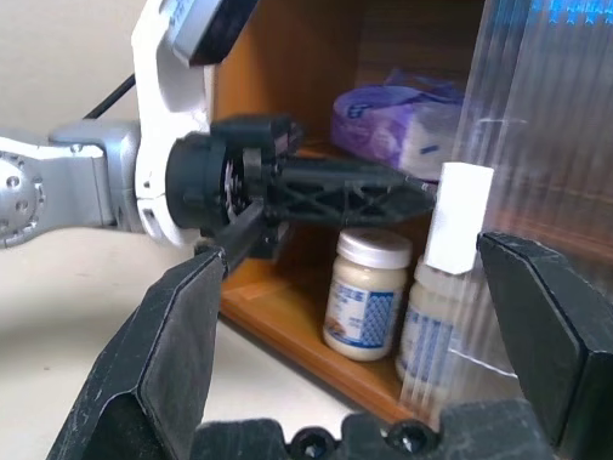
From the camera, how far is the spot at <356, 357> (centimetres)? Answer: 34.5 centimetres
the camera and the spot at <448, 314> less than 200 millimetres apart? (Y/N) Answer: N
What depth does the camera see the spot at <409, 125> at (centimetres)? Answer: 28.2 centimetres
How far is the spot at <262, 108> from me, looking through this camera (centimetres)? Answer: 39.8 centimetres
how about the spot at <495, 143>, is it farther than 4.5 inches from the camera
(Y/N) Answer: Y
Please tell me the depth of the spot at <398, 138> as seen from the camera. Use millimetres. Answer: 287 millimetres
